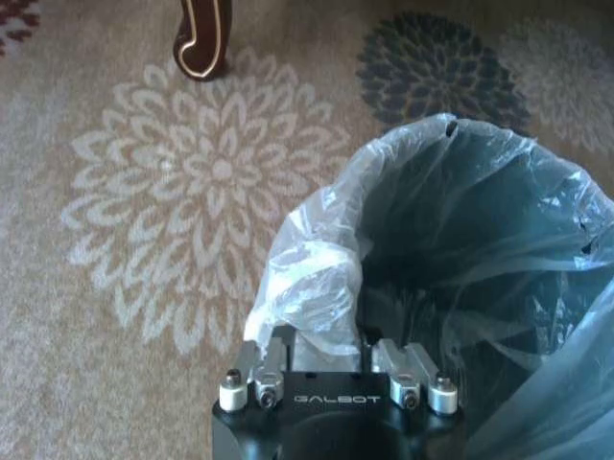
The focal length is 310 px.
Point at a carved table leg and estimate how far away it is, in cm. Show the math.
Location: (201, 39)
Opposite edges: (177, 35), (227, 42)
Size in the image = sqrt((227 - 177)^2 + (42 - 35)^2) = 50 px
Real size ≈ 9.3 cm
Distance from the camera = focal length * real size / size in the image = 310 * 9.3 / 50 = 57.7 cm
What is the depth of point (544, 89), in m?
0.74
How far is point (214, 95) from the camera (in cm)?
60.6
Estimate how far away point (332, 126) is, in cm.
61.7
